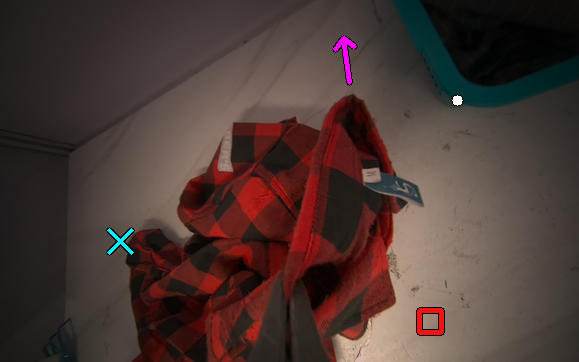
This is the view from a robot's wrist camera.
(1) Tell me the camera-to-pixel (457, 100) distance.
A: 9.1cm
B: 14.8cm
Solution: B
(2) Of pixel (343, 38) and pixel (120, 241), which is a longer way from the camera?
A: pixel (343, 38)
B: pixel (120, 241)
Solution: B
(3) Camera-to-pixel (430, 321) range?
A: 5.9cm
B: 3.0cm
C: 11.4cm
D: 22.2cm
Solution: D
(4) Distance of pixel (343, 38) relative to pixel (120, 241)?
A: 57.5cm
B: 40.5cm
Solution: A
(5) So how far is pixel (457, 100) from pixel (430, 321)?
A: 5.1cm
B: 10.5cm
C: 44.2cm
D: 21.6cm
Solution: D
